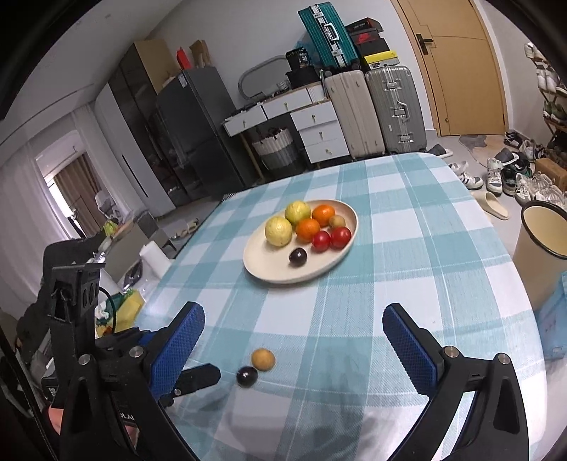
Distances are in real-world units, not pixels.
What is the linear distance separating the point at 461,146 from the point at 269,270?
193.6 centimetres

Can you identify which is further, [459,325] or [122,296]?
[122,296]

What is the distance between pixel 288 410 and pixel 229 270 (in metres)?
0.275

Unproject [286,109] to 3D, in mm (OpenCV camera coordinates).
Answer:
(-61, -1053, 1450)

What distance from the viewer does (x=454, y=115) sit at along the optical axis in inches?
52.60

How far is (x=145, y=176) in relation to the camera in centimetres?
238.8

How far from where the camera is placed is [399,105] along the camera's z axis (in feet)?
3.779

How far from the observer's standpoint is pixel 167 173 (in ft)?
7.545

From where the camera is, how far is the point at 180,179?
2.332 m

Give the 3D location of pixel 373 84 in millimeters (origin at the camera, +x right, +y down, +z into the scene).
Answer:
(547, -1115, 1122)

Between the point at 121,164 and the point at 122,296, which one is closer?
the point at 122,296

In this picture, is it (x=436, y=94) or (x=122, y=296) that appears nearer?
(x=122, y=296)

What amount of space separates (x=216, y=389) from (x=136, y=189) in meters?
3.439

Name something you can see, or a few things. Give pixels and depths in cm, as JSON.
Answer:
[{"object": "checked bench", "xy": [407, 255], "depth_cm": 26.0}, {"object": "cream plate", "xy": [262, 262], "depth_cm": 35.9}]

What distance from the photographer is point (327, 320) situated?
23.9cm

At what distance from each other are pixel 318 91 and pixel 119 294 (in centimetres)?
170.6

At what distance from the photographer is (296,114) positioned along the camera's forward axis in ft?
4.773

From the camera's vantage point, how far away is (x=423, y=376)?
0.199 feet
